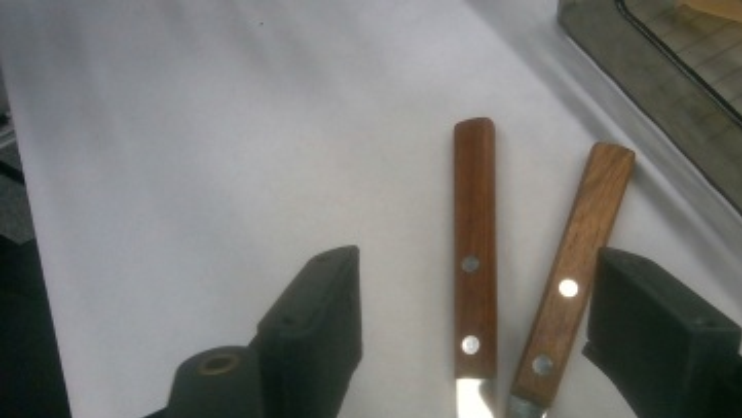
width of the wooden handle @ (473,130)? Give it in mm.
14 mm
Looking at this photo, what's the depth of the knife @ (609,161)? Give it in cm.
16 cm
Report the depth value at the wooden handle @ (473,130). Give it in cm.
17 cm
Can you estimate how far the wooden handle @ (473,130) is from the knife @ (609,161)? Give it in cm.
5 cm
